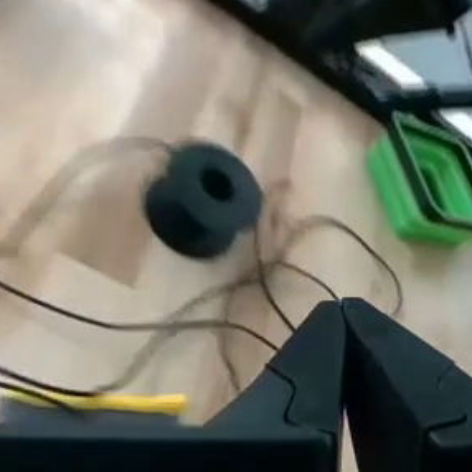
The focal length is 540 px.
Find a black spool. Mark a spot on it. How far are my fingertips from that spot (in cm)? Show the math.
Where the fingertips would meet: at (335, 322), depth ≈ 11.0 cm
Black spool: at (203, 200), depth ≈ 30.5 cm
Forward = object depth - fingertip depth = 30.5 - 11.0 = 19.5 cm
Right of the fingertips ≈ -5.7 cm
Down from the fingertips ≈ -3.5 cm
Straight-line distance = √(forward² + right² + down²) = √(19.5² + (-5.7)² + (-3.5)²) = 20.6 cm
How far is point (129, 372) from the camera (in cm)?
26.4
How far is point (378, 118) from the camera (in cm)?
57.0
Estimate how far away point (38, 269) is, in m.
0.263
